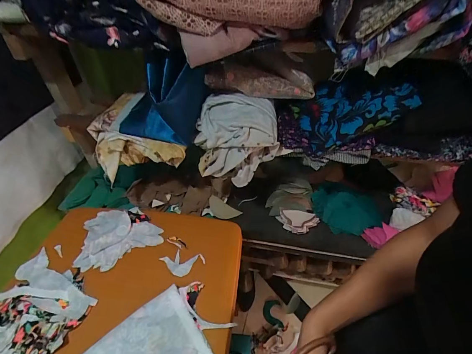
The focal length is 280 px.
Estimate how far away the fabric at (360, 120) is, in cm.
61.5
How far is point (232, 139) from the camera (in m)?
0.591
